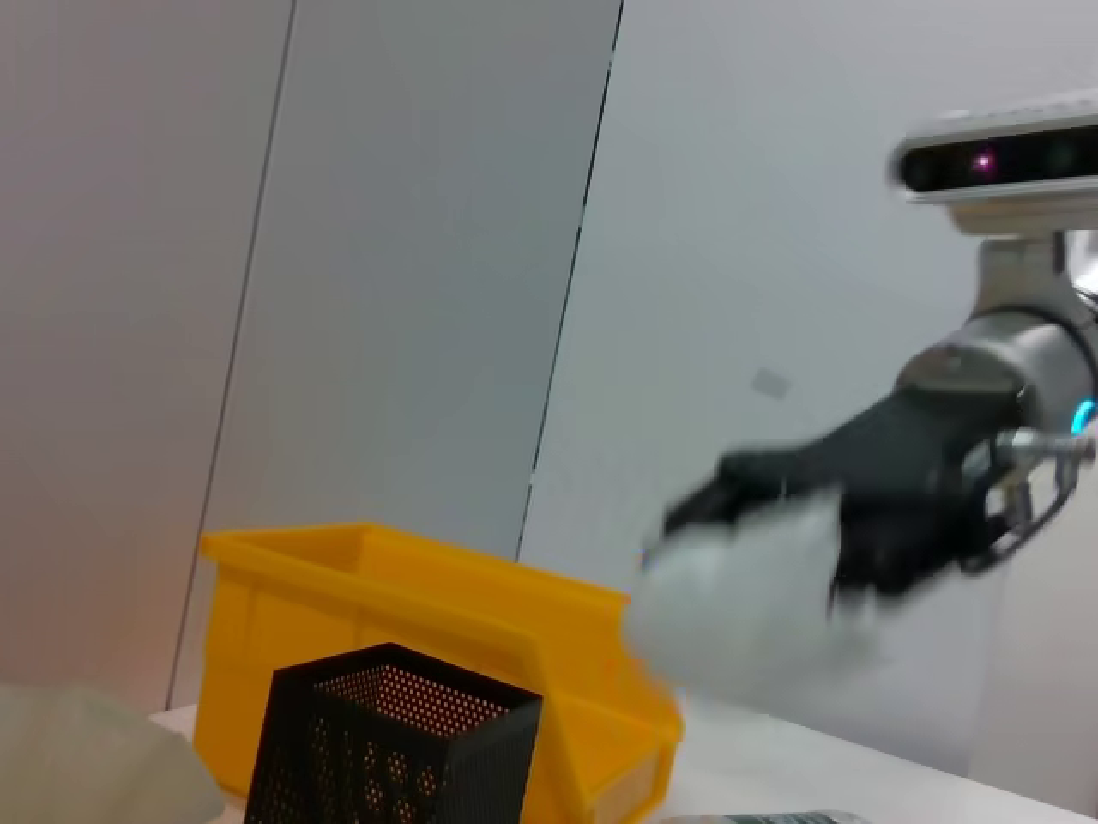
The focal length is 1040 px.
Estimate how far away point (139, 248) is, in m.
0.521
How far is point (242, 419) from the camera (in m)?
0.610
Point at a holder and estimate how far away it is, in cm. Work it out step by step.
Pixel: (386, 737)
Edges: (261, 733), (537, 733)
Apparent span = 537 - 261 = 276 px
Real span ~ 9.5 cm
Distance from the camera = focal length * real span / apparent span = 1040 * 9.5 / 276 = 35.8 cm
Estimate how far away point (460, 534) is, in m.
0.876
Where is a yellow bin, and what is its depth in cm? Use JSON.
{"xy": [448, 644], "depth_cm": 44.9}
